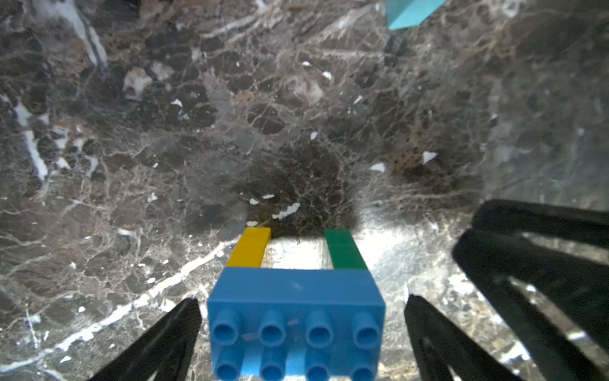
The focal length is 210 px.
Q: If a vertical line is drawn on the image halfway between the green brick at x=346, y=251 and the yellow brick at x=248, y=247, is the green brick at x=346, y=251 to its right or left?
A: right
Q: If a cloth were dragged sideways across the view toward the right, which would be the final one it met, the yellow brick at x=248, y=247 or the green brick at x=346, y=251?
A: the green brick
